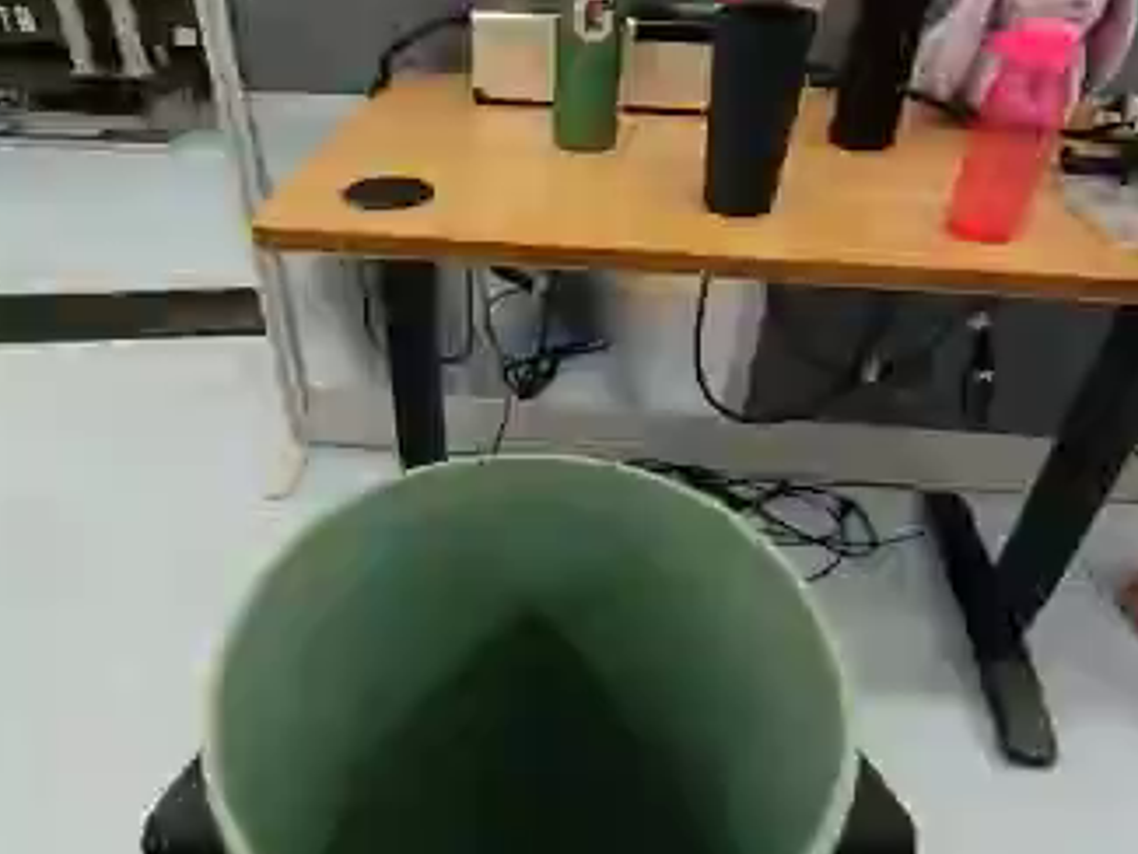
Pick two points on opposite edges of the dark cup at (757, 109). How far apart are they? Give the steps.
Actual size ≈ 7.5 cm
Edges: (712, 104), (796, 114)
Size in the image = √((796 − 712)² + (114 − 104)²) = 85 px
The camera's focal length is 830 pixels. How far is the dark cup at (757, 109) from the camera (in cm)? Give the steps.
Distance from the camera = focal length × actual size ÷ size in the image = 830 × 7.5 ÷ 85 = 73.2 cm
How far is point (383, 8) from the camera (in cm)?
121.3
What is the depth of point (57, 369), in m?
1.837
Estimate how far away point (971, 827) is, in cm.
107.0
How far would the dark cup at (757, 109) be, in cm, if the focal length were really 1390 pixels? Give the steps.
Distance from the camera = focal length × actual size ÷ size in the image = 1390 × 7.5 ÷ 85 = 122.6 cm
